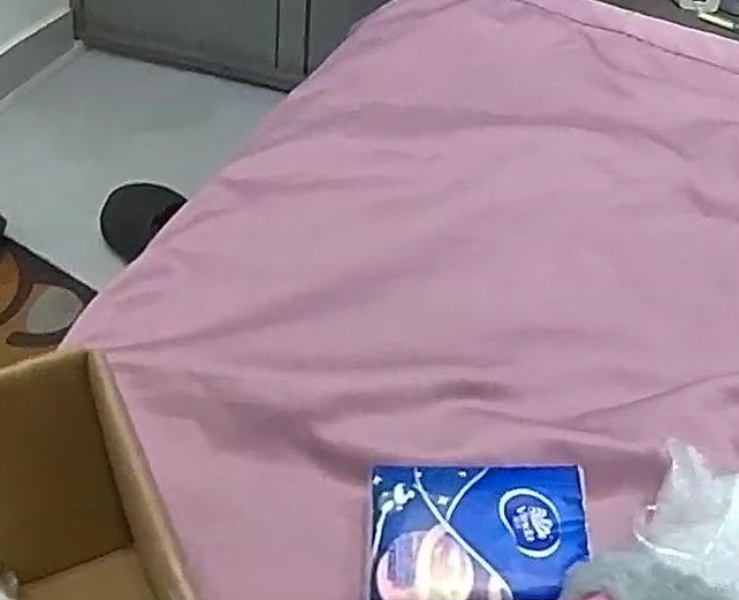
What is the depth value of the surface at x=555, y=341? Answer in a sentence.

That's 34.7 cm.

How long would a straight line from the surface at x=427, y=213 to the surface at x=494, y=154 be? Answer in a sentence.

It's about 5.7 cm.

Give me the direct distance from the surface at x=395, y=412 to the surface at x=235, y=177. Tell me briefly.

roughly 16.7 cm

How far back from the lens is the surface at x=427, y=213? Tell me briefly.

40.2 cm or so.

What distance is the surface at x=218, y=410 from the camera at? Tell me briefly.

About 31.6 cm from the camera.

